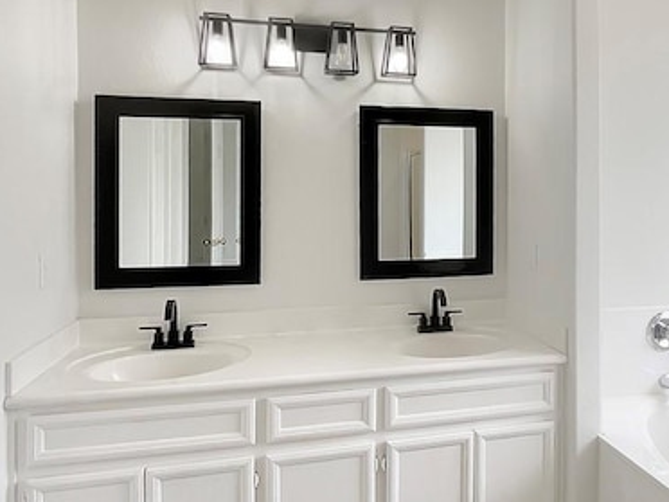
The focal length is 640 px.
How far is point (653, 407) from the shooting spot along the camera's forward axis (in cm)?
244

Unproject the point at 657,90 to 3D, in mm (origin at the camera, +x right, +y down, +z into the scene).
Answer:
(1394, -693, 2675)

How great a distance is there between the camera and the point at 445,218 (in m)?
2.81

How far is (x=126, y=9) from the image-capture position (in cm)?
266

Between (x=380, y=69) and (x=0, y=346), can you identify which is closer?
(x=0, y=346)

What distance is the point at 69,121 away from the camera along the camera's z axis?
2557 millimetres

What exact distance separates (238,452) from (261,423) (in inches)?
4.6

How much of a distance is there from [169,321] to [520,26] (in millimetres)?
1870

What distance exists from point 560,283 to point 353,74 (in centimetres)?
121

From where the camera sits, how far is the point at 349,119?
2768 millimetres

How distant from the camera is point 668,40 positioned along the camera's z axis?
2689 millimetres

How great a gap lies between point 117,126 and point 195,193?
0.36 m

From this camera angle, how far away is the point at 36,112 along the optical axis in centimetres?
222

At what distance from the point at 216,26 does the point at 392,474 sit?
5.99 feet

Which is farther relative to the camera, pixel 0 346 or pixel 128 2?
pixel 128 2

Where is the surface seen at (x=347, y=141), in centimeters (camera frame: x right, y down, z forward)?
(7, -45, 277)

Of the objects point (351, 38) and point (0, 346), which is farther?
point (351, 38)

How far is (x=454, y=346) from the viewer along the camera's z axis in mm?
2646

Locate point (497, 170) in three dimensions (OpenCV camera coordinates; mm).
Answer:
(735, -361, 2846)

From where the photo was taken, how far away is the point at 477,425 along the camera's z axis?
2203mm

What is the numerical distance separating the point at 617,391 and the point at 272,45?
203cm
